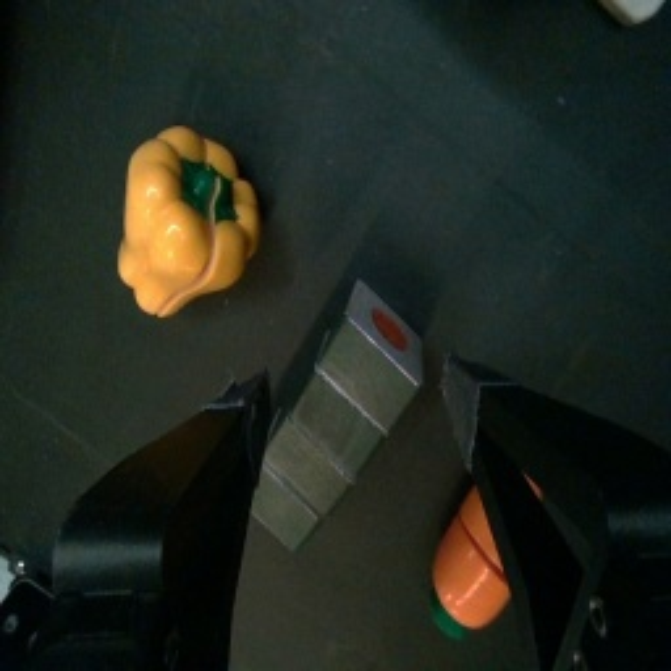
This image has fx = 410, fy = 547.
sensor-to-sushi roll located at [342, 415] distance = 170 millimetres
depth at the bench located at [522, 237] = 172 millimetres
point [182, 218] distance from viewpoint = 149 millimetres
point [106, 258] camera distance = 210 millimetres
